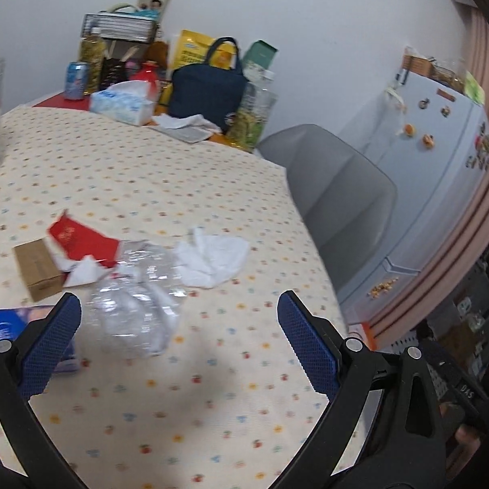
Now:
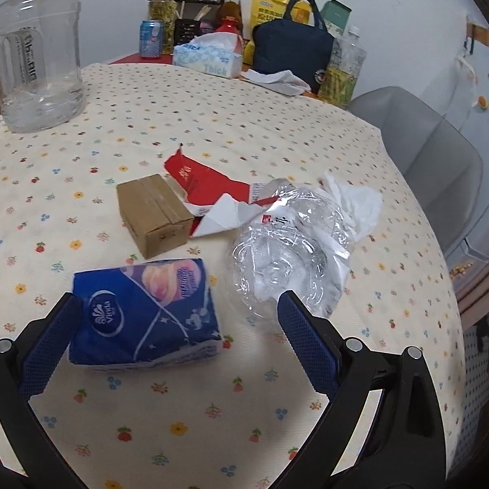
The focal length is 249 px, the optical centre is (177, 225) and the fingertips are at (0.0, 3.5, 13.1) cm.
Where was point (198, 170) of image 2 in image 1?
[79, 230]
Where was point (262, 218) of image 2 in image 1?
[111, 275]
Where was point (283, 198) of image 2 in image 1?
[130, 260]
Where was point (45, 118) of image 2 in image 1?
out of view
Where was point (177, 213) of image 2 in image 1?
[50, 271]
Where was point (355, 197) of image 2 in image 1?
[219, 246]
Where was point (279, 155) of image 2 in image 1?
[157, 210]
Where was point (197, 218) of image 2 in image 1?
[67, 273]
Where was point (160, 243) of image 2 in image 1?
[40, 292]
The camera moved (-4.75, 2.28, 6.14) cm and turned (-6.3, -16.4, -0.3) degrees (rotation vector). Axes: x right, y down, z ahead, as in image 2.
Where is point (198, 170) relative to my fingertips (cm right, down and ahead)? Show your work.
In image 1: (79, 230)
Lens distortion: too large to triangulate
Estimated depth ≈ 20.8 cm
Right of the camera = (x - centre x) * depth / focal length = (198 - 177) * 20.8 / 249 = 1.8 cm
Down from the camera = (y - centre y) * depth / focal length = (170 - 225) * 20.8 / 249 = -4.6 cm
From the fingertips = (right, down, depth) - fingertips = (1.8, -4.6, 20.8) - (0.0, 3.5, 13.1) = (1.8, -8.1, 7.7) cm
Is that point where the fingertips would close? no
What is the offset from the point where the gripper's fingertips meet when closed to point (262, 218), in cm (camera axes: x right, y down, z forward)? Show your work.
In image 1: (111, 275)
Lens distortion: too large to triangulate
Estimated depth ≈ 14.4 cm
Right of the camera ≈ 5.1 cm
Down from the camera ≈ -0.4 cm
From the fingertips = (right, down, depth) - fingertips = (5.1, -0.4, 14.4) - (0.0, 3.5, 13.1) = (5.1, -3.9, 1.3) cm
Is that point where the fingertips would close? no
